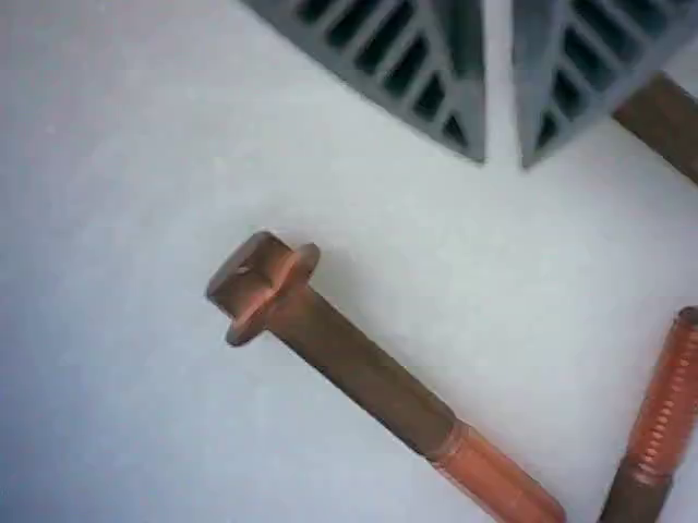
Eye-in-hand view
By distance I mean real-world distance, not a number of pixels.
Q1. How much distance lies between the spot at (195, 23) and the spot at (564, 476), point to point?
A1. 22 cm

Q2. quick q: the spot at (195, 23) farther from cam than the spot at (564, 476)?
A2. Yes

